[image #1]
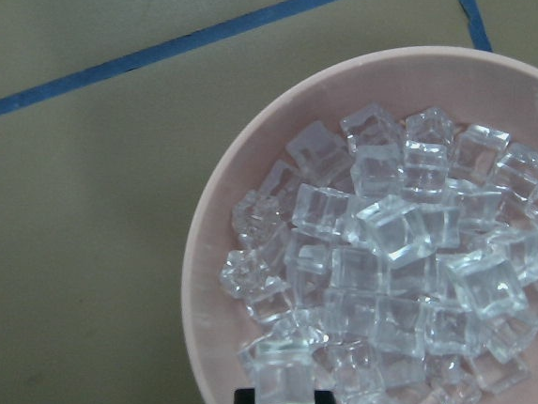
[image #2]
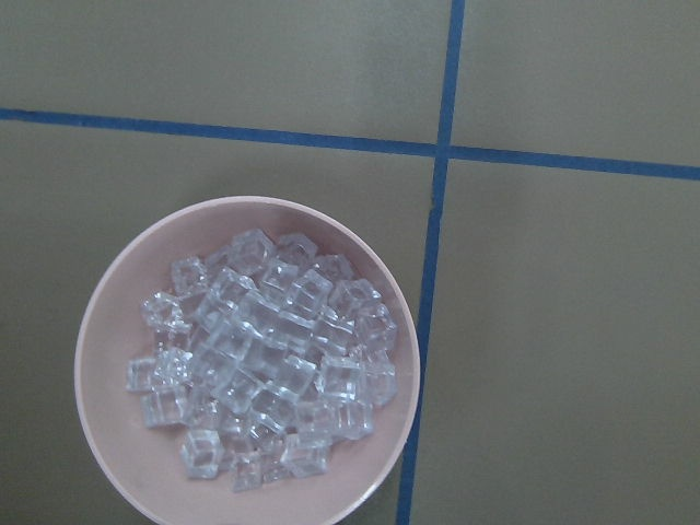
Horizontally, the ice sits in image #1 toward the right.
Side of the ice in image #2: left.
